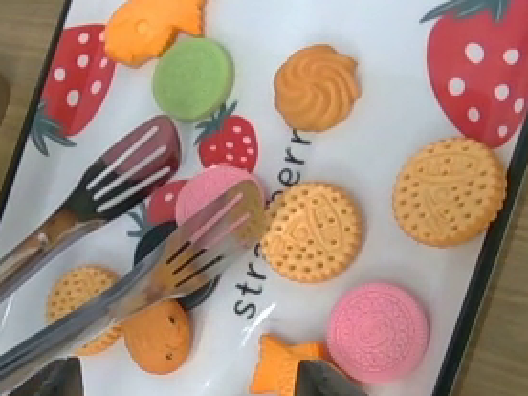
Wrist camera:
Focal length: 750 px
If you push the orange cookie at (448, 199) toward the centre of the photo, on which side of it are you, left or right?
Right.

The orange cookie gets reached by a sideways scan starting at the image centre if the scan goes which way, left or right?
Right.

